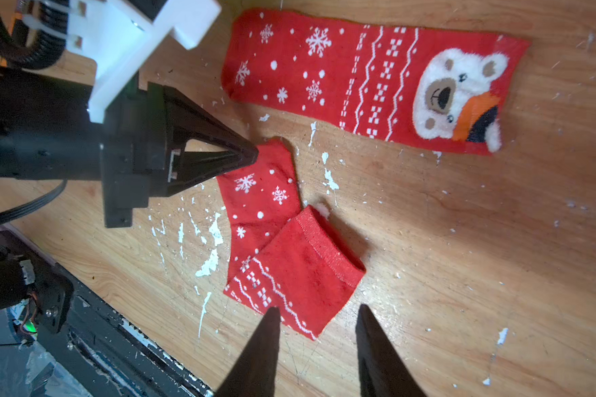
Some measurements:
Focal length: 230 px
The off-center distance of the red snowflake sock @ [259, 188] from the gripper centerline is 6.0cm to the left.
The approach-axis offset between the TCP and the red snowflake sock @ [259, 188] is 13.4cm.
